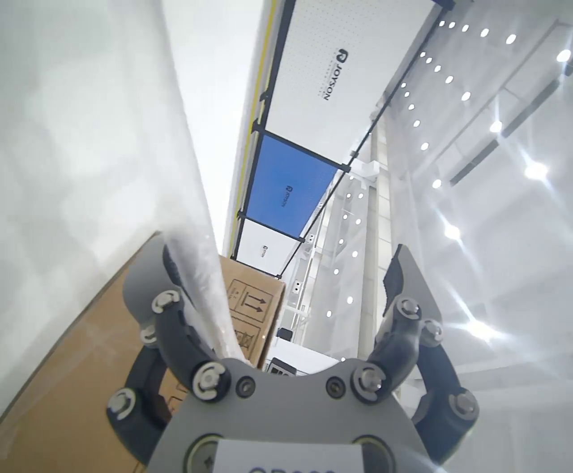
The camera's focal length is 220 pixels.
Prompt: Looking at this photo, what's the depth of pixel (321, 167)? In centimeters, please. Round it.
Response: approx. 244 centimeters

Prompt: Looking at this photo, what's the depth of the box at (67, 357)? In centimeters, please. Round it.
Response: approx. 16 centimeters

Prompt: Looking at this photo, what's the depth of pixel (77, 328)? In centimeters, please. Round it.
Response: approx. 17 centimeters

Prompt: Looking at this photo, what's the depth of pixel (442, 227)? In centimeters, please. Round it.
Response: approx. 474 centimeters

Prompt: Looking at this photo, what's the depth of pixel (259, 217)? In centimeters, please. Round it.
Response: approx. 322 centimeters

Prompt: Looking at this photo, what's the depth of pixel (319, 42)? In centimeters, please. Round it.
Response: approx. 168 centimeters

